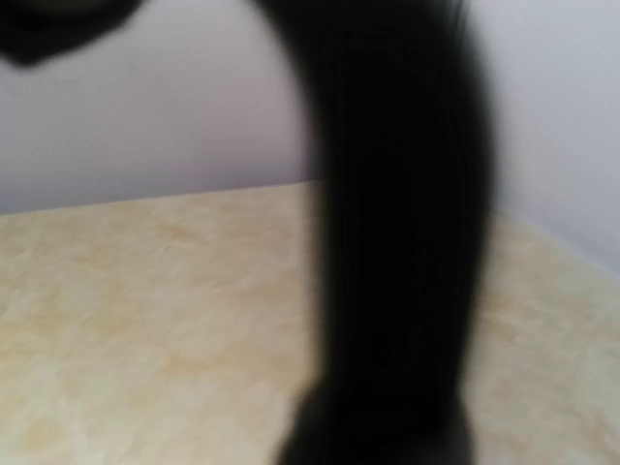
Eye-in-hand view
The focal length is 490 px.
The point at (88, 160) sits 543mm from the camera.
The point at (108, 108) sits 529mm from the camera.
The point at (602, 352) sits 363mm from the camera.
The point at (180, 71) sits 549mm from the camera.
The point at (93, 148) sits 541mm from the camera.
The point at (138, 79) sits 531mm from the camera.
